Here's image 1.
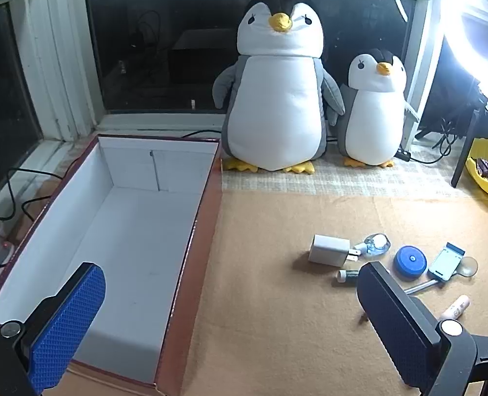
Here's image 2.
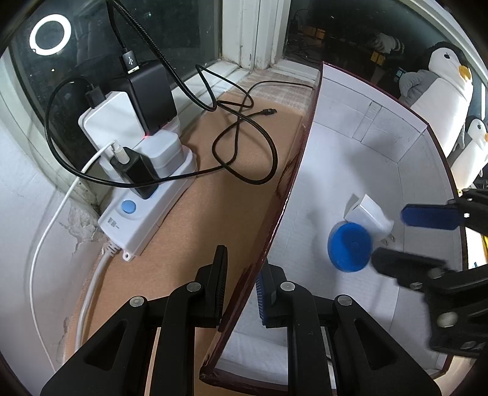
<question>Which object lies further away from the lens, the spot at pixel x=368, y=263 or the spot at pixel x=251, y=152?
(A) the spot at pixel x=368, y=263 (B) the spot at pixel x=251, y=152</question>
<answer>B</answer>
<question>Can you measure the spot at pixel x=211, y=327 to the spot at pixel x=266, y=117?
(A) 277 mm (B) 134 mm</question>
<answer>A</answer>
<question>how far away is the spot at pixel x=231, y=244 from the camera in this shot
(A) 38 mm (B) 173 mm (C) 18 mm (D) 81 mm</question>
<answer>B</answer>
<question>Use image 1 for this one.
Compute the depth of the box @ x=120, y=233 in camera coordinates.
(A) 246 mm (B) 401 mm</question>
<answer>B</answer>
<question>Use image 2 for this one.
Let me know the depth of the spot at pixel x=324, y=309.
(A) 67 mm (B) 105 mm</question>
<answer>A</answer>
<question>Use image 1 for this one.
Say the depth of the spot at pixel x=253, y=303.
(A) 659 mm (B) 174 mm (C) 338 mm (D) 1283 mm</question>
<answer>C</answer>
